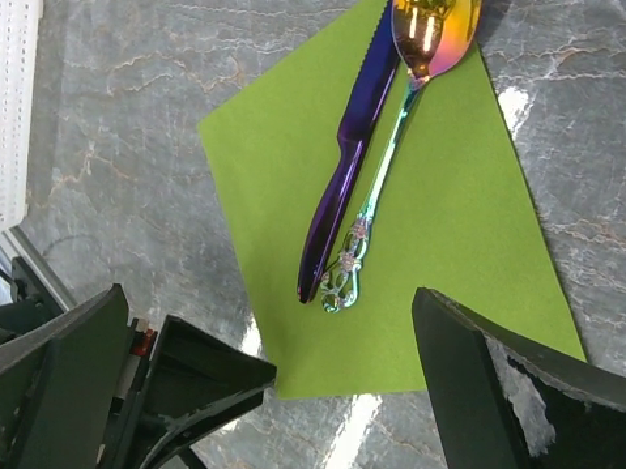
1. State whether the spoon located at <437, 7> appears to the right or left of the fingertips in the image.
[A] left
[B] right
[B] right
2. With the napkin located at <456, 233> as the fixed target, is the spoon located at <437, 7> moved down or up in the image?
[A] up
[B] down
[B] down
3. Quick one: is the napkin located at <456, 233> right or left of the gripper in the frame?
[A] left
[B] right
[B] right
